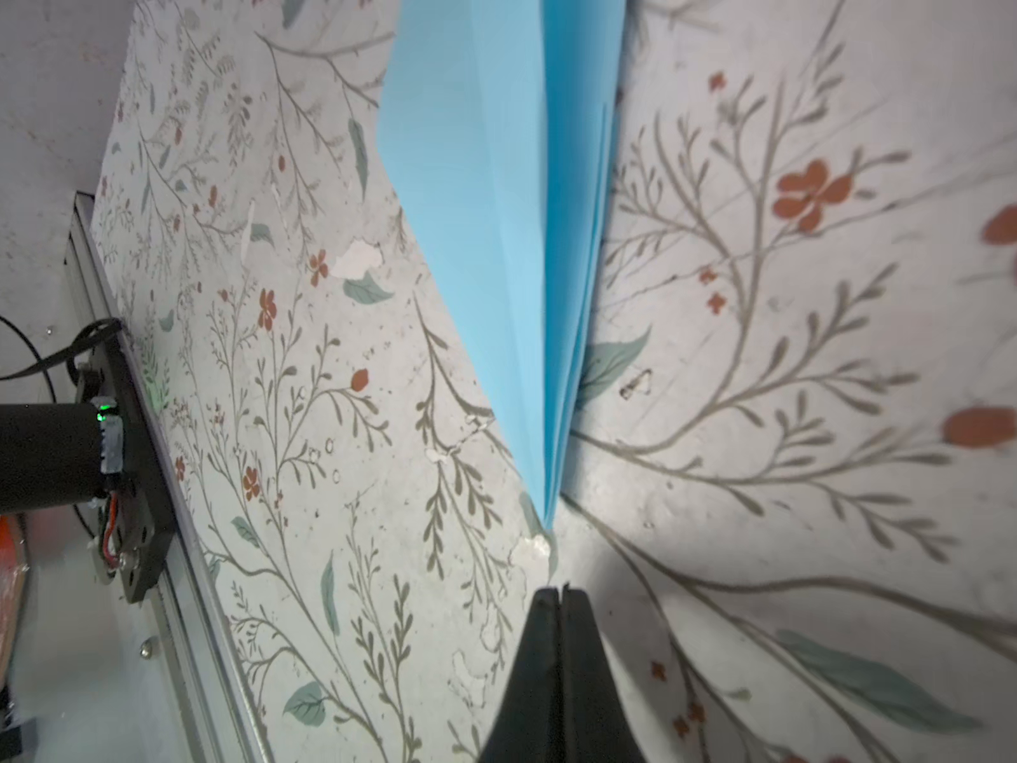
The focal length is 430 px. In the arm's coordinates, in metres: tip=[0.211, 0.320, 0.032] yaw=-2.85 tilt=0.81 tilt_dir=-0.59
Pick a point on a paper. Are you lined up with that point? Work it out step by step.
Paper: pixel (499, 83)
Going straight down, the gripper lands at: (586, 596)
Gap right in the image ≈ -0.022 m
Gap up in the image ≈ 0.132 m
Image right, in the arm's axes = (cos(yaw), sin(yaw)) = (cos(-2.85), sin(-2.85)) = (-0.958, -0.287)
Image up, in the arm's axes = (-sin(yaw), cos(yaw)) = (0.287, -0.958)
Move = gap right × image right + gap up × image up = -0.022 × (-0.958, -0.287) + 0.132 × (0.287, -0.958) = (0.059, -0.120) m
New position = tip + move = (0.211, 0.320) + (0.059, -0.120) = (0.270, 0.200) m
Length of the move = √(0.059² + (-0.120)²) = 0.134 m
Lined up (within 0.02 m)? 0.134 ≥ 0.02, so no
